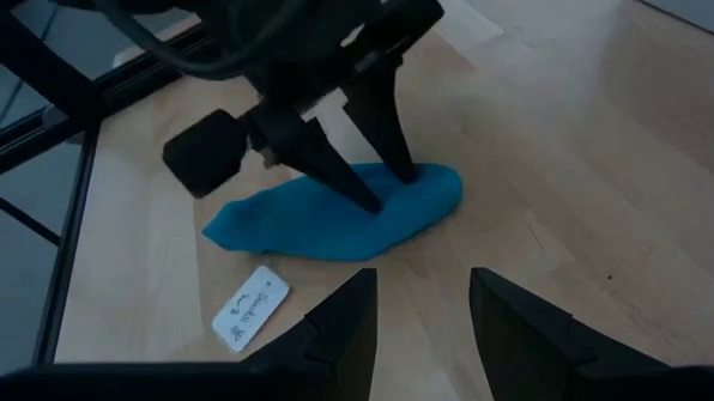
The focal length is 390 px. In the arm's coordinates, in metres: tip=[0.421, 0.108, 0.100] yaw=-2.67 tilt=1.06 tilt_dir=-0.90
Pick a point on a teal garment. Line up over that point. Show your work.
Teal garment: pixel (336, 222)
Where the gripper would land: (481, 386)
Offset right in the image: about -0.078 m
Offset up in the image: about 0.107 m
Image right, in the arm's axes = (cos(yaw), sin(yaw)) = (cos(-2.67), sin(-2.67)) = (-0.891, -0.454)
Image up, in the arm's axes = (-sin(yaw), cos(yaw)) = (0.454, -0.891)
Move = offset right * image right + offset up * image up = -0.078 * (-0.891, -0.454) + 0.107 * (0.454, -0.891) = (0.118, -0.060) m
Target = tip + move = (0.421, 0.108) + (0.118, -0.060) = (0.539, 0.048) m
Length of the move = sqrt(0.118^2 + (-0.060)^2) = 0.132 m
Lined up already (within 0.02 m)? 0.132 >= 0.02, so no
